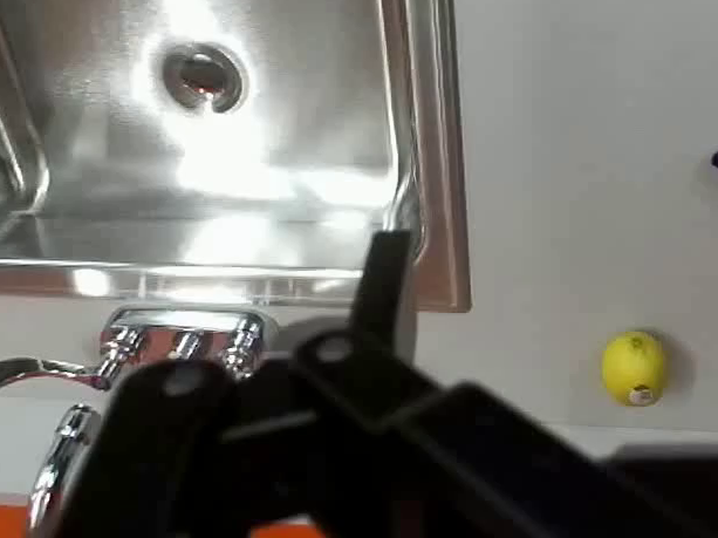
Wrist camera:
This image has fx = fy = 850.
Compute the norm of the vector from the yellow lemon-like ball at column 636, row 367 to the steel sink at column 440, row 101. Use a full sentence. The yellow lemon-like ball at column 636, row 367 and the steel sink at column 440, row 101 sit about 26.3 centimetres from each other.
Estimate the yellow lemon-like ball at column 636, row 367's real width, not how big it looks in the image. Use a full sentence. To fit around the yellow lemon-like ball at column 636, row 367, the fingers should spread 5.5 centimetres.
How far does the yellow lemon-like ball at column 636, row 367 lie from the point of view of this shot? Use a full sentence. In this image, the depth of the yellow lemon-like ball at column 636, row 367 is roughly 67.0 centimetres.
